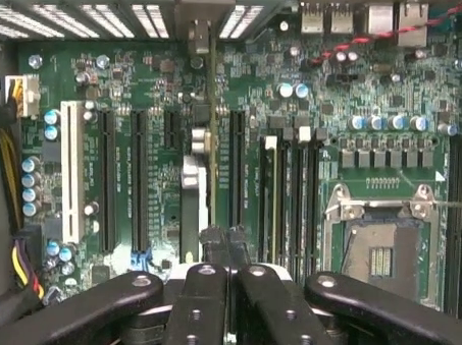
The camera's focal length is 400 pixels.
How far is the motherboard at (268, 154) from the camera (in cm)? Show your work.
True span ~ 27.7 cm
Endpoints: (22, 152), (452, 157)
Span in the image = sqrt((452 - 22)**2 + (157 - 152)**2) = 430 px
Distance = focal length * true span / span in the image = 400 * 27.7 / 430 = 25.8 cm
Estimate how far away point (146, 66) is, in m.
0.25
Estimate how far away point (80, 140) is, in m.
0.25
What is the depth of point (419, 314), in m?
0.09
